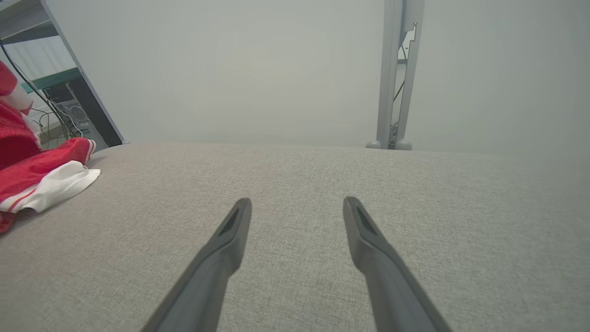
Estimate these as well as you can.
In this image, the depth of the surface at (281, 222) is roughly 8.8 inches.
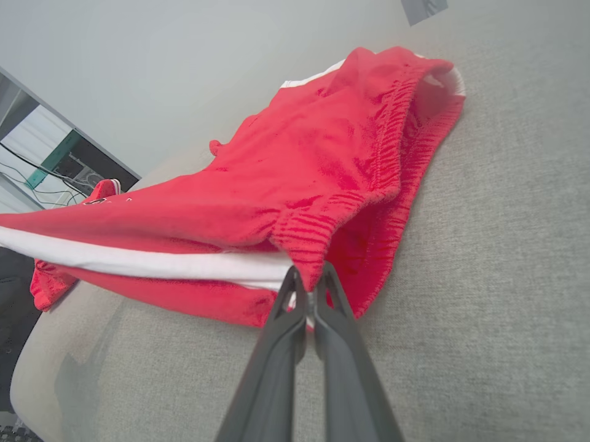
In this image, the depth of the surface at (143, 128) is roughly 36.0 inches.
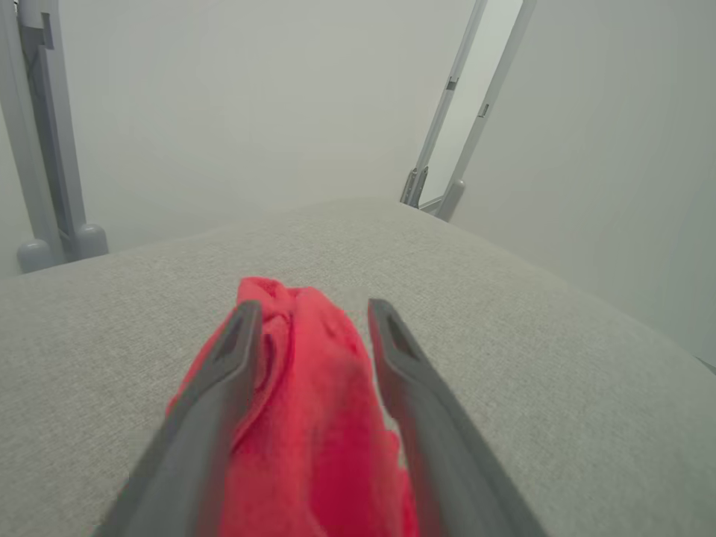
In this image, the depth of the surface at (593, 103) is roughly 34.1 inches.
